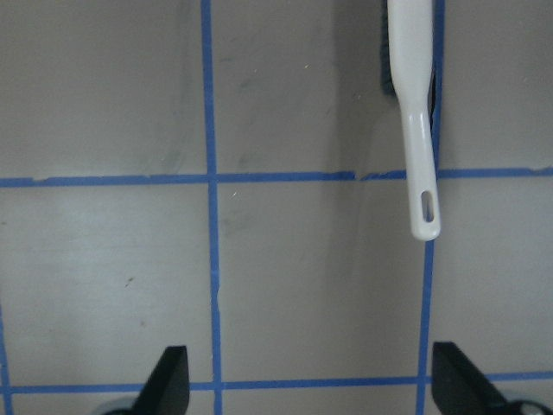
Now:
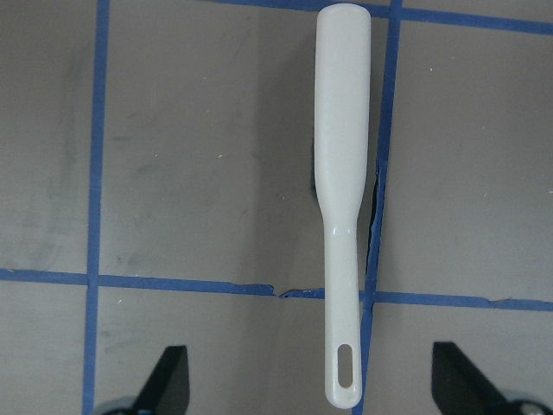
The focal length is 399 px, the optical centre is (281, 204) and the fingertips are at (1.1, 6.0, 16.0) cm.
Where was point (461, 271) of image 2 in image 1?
[508, 147]
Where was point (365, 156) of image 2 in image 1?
[431, 47]
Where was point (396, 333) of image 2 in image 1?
[455, 203]
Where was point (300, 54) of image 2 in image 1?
out of view
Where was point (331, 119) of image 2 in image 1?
[402, 17]
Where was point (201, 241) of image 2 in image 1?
[295, 139]
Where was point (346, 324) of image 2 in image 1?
[426, 177]
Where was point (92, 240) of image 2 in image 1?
[209, 146]
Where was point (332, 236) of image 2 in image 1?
[408, 114]
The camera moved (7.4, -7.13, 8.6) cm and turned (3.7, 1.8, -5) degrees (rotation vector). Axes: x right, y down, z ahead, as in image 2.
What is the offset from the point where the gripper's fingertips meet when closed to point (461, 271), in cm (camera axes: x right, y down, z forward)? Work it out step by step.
Match in image 1: (508, 147)
Lens distortion: small
With the camera's turn undone = (508, 147) rotated by (-3.7, -1.8, 5) degrees = (493, 193)
Parallax in y = 193 − 271 = -78 px
Pixels from centre = 193 − 204 = -11 px
Depth = (focal length × move down − pixels from centre × move ahead) ÷ parallax = (399 × (-7.13) − (-11) × 8.6) ÷ (-78) = (-2844.87 − (-94.6)) ÷ (-78) = -2750.27 ÷ (-78) = 35.3 cm
Right of the camera = (x − centre x) × depth ÷ focal length = (461 − 281) × 35.3 ÷ 399 = 15.9 cm
Down from the camera = (y − centre y) × depth ÷ focal length = (271 − 204) × 35.3 ÷ 399 = 5.9 cm
Offset = (right, down, depth) − fingertips = (15.9, 5.9, 35.3) − (1.1, 6.0, 16.0) = (14.8, -0.1, 19.3) cm
Would closing now pinch that exact spot? no
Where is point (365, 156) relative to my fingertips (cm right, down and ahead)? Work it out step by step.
Match in image 1: (431, 47)
Lens distortion: small
With the camera's turn undone = (431, 47) rotated by (-3.7, -1.8, 5) degrees = (425, 90)
Parallax in y = 90 − 156 = -66 px
Pixels from centre = 90 − 204 = -114 px
Depth = (focal length × move down − pixels from centre × move ahead) ÷ parallax = (399 × (-7.13) − (-114) × 8.6) ÷ (-66) = (-2844.87 − (-980.4)) ÷ (-66) = -1864.47 ÷ (-66) = 28.2 cm
Right of the camera = (x − centre x) × depth ÷ focal length = (365 − 281) × 28.2 ÷ 399 = 5.9 cm
Down from the camera = (y − centre y) × depth ÷ focal length = (156 − 204) × 28.2 ÷ 399 = -3.4 cm
Offset = (right, down, depth) − fingertips = (5.9, -3.4, 28.2) − (1.1, 6.0, 16.0) = (4.8, -9.4, 12.2) cm
Would closing now pinch that exact spot? no
